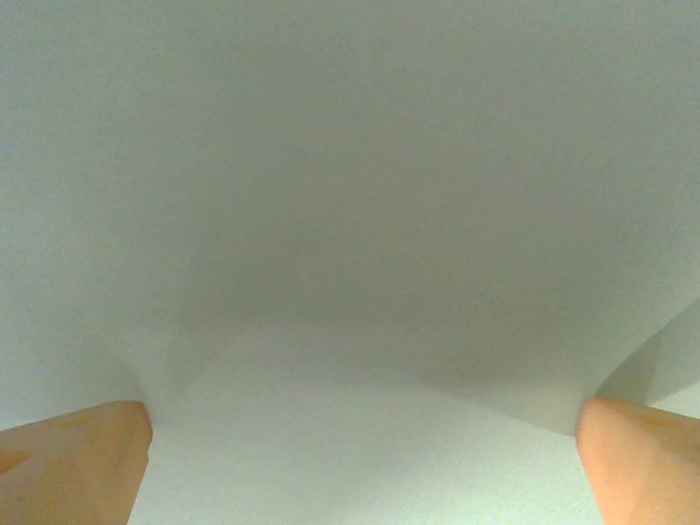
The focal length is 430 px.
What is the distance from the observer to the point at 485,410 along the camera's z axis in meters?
0.094

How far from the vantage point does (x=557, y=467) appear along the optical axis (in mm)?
99

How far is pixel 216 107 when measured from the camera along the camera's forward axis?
71 millimetres

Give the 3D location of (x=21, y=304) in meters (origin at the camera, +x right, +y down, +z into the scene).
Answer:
(-0.068, 0.008, 0.087)

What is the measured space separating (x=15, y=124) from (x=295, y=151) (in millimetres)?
48

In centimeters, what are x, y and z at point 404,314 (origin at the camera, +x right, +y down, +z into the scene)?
(1.0, 1.0, 8.5)

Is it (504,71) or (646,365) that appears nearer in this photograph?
(504,71)

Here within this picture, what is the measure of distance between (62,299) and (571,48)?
10.3cm

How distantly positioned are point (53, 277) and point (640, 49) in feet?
0.366

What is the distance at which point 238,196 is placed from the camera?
0.076m

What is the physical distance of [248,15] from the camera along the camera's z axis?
65 mm

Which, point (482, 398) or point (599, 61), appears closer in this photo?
point (599, 61)

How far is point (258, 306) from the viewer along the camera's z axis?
8.5 cm

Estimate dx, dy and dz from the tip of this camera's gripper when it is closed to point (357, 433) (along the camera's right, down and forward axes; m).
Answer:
(-0.001, 0.004, 0.004)

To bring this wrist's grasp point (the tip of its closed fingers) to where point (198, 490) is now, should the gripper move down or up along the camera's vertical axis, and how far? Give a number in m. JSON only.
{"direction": "down", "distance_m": 0.022}

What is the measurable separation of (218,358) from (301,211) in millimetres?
37

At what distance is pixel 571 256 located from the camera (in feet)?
0.259

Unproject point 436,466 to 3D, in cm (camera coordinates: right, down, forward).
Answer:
(1.9, 4.8, 10.1)

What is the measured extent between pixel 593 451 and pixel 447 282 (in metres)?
0.048

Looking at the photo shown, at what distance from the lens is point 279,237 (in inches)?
3.13

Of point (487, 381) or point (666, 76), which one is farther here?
point (487, 381)

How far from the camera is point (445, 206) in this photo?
76 millimetres

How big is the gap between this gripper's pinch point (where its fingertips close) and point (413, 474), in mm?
22

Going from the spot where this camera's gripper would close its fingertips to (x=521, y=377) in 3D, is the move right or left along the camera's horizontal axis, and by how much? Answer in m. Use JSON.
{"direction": "right", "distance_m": 0.034}
